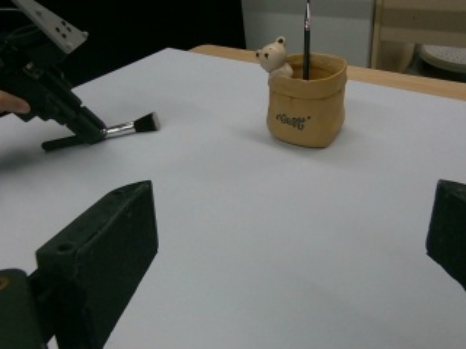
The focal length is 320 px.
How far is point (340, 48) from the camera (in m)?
1.528
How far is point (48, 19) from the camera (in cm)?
30.9
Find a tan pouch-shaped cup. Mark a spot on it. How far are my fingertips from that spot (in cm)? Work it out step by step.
Where the fingertips would meet: at (287, 192), depth ≈ 11.2 cm
Tan pouch-shaped cup: at (305, 119), depth ≈ 31.2 cm
Forward = object depth - fingertip depth = 31.2 - 11.2 = 20.0 cm
Right of the fingertips ≈ 3.3 cm
Down from the fingertips ≈ -6.0 cm
Total distance = sqrt(forward^2 + right^2 + down^2) = sqrt(20.0^2 + 3.3^2 + (-6.0)^2) = 21.1 cm
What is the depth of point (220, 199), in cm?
29.1
